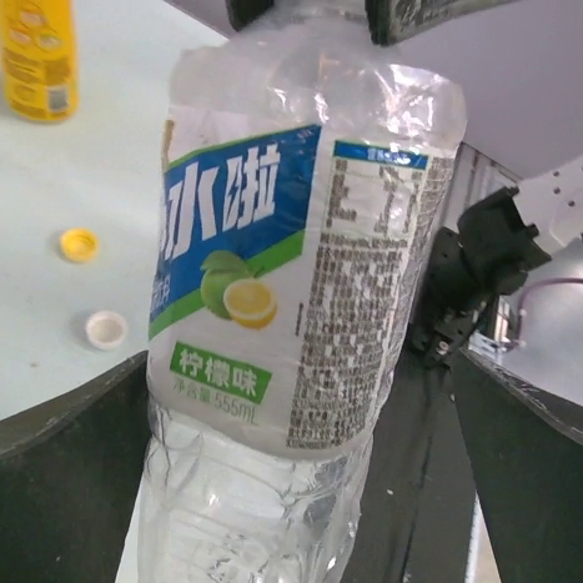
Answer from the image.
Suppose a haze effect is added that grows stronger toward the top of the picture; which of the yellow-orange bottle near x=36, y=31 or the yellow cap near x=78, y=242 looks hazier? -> the yellow-orange bottle
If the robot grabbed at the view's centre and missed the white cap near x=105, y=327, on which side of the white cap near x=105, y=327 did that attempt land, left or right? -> right
